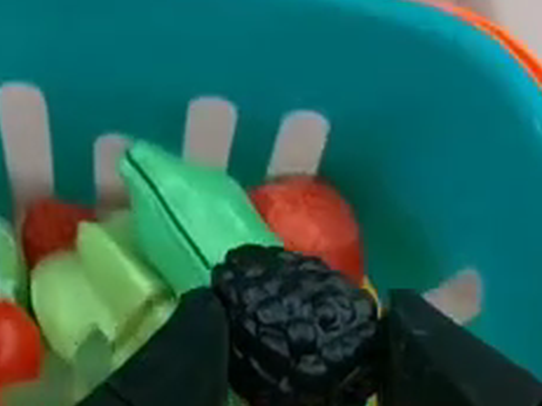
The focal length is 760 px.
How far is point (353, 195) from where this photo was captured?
9.09 inches

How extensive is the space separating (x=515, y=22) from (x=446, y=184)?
14.7 centimetres

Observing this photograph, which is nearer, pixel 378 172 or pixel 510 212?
pixel 510 212

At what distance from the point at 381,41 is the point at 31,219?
11.4 centimetres

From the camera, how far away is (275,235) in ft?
0.651

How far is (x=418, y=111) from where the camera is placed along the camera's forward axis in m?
0.201

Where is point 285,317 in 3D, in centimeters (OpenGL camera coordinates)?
(0.2, -1.6, -10.5)

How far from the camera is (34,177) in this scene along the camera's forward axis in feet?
0.754

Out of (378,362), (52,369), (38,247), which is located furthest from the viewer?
(38,247)

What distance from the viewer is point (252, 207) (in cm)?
19.9

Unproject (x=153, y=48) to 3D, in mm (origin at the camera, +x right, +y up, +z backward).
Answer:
(-30, 39, -192)

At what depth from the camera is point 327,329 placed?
10.4cm

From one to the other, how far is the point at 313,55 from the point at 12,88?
0.080 metres

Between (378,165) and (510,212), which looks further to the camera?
(378,165)

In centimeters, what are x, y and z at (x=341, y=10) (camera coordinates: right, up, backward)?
(1.6, 4.6, -18.2)

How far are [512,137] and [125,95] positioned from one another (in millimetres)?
101

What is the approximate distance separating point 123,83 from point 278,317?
0.379 ft

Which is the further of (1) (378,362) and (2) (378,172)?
(2) (378,172)

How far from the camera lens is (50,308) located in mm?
203

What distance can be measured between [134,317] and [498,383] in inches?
5.17

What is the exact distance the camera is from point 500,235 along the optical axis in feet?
0.644

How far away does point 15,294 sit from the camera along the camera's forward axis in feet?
0.666

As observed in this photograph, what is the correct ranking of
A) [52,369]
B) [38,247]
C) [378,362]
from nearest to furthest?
[378,362], [52,369], [38,247]
